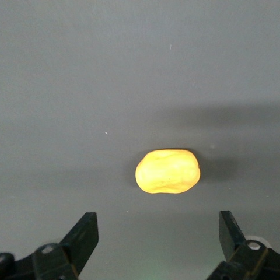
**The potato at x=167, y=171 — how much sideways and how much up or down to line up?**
right: 0.1 in and up: 0.5 in

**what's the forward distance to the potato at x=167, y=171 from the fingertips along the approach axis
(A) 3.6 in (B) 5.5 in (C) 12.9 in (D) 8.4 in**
(B)

